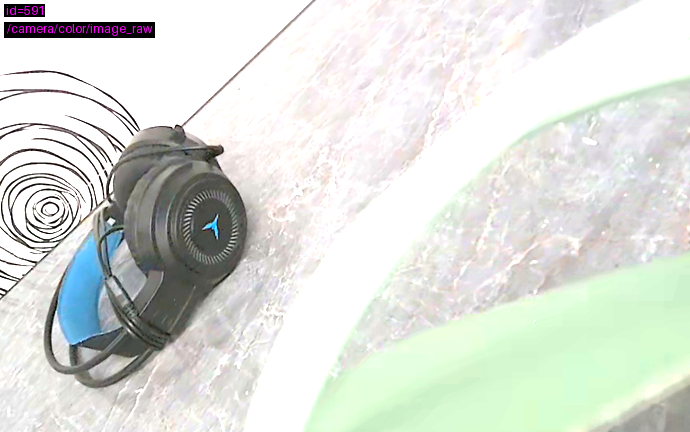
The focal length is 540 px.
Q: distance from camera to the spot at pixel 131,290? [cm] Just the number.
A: 41.4
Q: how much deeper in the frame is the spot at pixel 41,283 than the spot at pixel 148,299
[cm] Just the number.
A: 17.8
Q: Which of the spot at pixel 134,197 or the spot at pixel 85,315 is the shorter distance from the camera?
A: spot at pixel 134,197
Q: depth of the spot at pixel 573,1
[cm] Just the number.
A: 46.3
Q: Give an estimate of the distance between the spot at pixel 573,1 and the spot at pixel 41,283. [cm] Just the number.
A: 58.3
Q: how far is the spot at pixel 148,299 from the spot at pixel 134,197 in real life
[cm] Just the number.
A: 7.6
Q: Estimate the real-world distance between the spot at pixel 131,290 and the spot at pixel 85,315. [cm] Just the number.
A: 8.9
